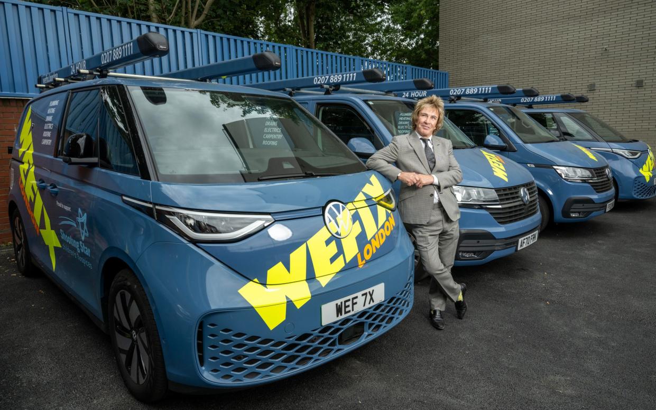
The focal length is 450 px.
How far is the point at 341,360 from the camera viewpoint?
2.94 metres

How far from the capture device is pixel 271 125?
311 cm

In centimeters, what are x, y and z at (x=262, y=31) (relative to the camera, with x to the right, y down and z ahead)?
(-328, -873, 2250)

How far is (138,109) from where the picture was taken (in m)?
2.55

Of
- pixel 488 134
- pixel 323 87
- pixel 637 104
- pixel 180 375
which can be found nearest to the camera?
pixel 180 375

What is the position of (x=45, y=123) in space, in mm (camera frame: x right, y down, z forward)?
(-2338, -671, 3689)

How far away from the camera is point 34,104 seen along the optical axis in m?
4.16

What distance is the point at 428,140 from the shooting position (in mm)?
3422

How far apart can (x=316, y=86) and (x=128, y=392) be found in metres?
3.97

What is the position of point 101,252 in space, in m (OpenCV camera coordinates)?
(-1.28, 0.27, 2.53)

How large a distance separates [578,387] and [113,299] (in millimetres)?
2739

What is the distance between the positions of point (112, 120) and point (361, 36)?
29445 mm

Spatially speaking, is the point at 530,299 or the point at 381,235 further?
the point at 530,299

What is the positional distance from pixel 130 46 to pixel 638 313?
4.57 m

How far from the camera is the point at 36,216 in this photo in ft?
12.0

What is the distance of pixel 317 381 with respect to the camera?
2.68m

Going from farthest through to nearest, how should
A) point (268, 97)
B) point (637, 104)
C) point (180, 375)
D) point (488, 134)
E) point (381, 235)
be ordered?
point (637, 104) > point (488, 134) > point (268, 97) > point (381, 235) > point (180, 375)

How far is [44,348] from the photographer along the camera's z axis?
3.10 metres

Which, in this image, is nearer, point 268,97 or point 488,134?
point 268,97

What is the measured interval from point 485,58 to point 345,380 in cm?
1494

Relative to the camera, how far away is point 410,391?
2590mm

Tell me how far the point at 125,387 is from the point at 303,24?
17803 mm

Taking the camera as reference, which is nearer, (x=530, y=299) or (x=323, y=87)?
(x=530, y=299)
